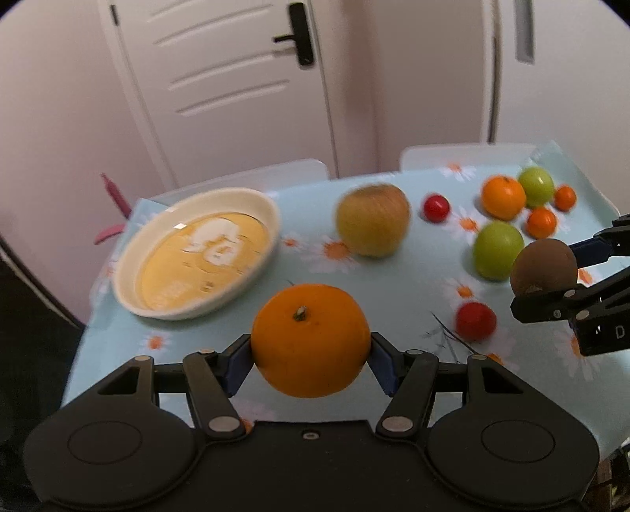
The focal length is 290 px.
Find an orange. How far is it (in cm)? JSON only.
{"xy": [311, 340], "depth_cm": 11.9}
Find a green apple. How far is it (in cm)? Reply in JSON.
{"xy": [499, 242], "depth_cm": 21.7}
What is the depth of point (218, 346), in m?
0.24
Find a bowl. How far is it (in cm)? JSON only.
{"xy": [248, 201], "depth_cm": 35.3}
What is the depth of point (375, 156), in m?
1.28
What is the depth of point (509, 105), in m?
0.37
